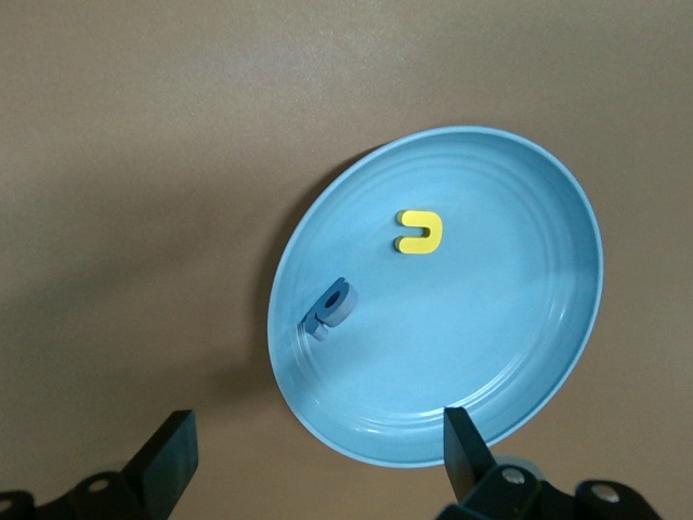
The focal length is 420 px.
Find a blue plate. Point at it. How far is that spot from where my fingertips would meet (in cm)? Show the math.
Where the fingertips would meet: at (321, 414), depth ≈ 16.4 cm
Blue plate: at (540, 358), depth ≈ 26.5 cm
Ahead = object depth − fingertip depth = 26.5 − 16.4 = 10.1 cm
Right of the fingertips ≈ 13.3 cm
Down from the fingertips ≈ 0.1 cm
Straight-line distance = √(ahead² + right² + down²) = √(10.1² + 13.3² + 0.1²) = 16.7 cm
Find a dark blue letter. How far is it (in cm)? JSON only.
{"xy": [330, 310], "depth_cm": 21.2}
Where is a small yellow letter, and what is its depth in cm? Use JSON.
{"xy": [434, 232], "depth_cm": 22.6}
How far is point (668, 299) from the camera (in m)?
0.298
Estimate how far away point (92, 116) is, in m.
0.181
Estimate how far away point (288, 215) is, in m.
0.214
